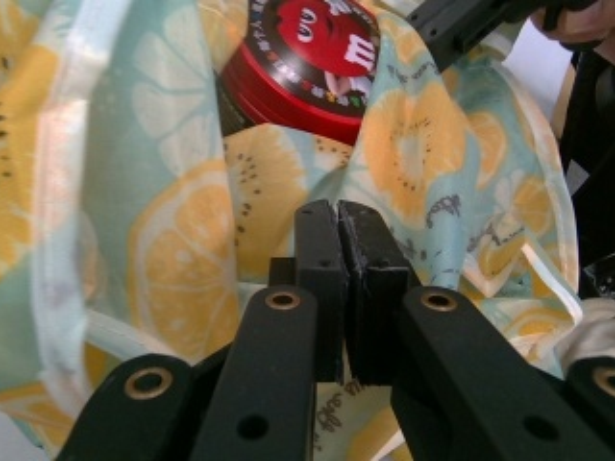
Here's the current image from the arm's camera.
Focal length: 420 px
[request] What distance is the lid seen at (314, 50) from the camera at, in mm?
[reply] It's about 125mm away.
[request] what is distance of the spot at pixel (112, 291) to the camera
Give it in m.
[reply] About 0.088m from the camera.
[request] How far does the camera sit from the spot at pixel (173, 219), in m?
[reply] Maybe 0.090m.
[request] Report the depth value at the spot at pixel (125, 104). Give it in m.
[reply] 0.085m from the camera.
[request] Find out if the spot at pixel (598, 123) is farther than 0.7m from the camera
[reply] No
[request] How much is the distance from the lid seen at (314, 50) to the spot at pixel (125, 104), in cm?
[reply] Around 6.3cm, point to point.
